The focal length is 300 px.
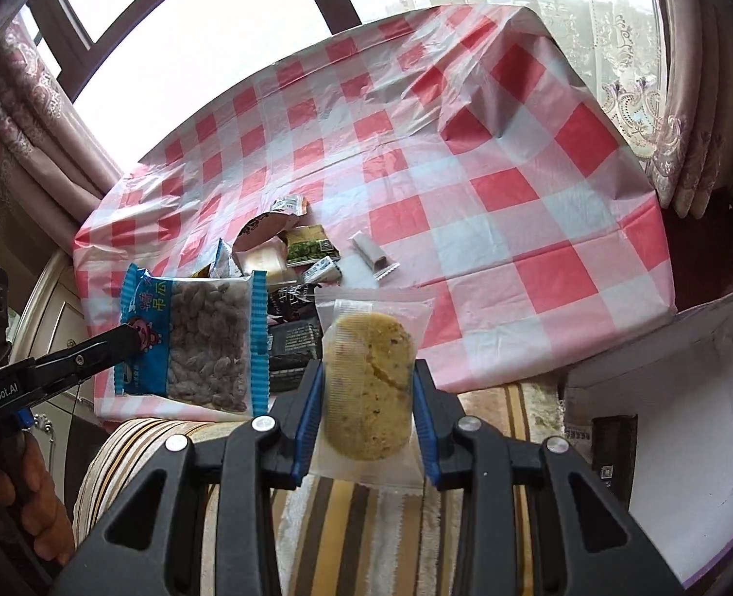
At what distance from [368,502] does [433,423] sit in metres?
0.068

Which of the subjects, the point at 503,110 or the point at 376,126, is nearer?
the point at 503,110

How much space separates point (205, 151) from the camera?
20.86 inches

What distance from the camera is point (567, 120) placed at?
0.206 m

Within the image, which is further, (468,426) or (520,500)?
(520,500)

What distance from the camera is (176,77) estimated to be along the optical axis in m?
0.574

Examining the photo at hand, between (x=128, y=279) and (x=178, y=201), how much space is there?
0.515 metres

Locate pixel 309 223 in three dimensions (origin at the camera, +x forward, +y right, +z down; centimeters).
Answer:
(34.0, -6.7, -8.7)

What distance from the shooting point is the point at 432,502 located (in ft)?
0.354

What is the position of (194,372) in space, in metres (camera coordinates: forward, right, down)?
(0.140, -0.093, 0.041)

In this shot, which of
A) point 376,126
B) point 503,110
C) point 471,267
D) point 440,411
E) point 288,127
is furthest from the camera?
point 288,127

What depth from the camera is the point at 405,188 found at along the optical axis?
311mm

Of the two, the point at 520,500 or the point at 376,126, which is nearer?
the point at 520,500

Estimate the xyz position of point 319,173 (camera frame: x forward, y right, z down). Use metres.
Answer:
(0.399, -0.067, -0.177)

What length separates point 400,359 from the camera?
11.3cm

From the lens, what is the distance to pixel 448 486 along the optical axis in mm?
67

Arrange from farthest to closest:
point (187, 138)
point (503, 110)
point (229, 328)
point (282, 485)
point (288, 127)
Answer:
1. point (187, 138)
2. point (288, 127)
3. point (503, 110)
4. point (229, 328)
5. point (282, 485)

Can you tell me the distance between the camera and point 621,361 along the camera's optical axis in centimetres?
18.9

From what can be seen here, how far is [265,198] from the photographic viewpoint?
1.387 ft

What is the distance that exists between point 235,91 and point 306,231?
1.564ft

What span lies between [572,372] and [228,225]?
477 mm

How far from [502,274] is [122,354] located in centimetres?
25.9

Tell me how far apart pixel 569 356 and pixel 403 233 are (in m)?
0.180
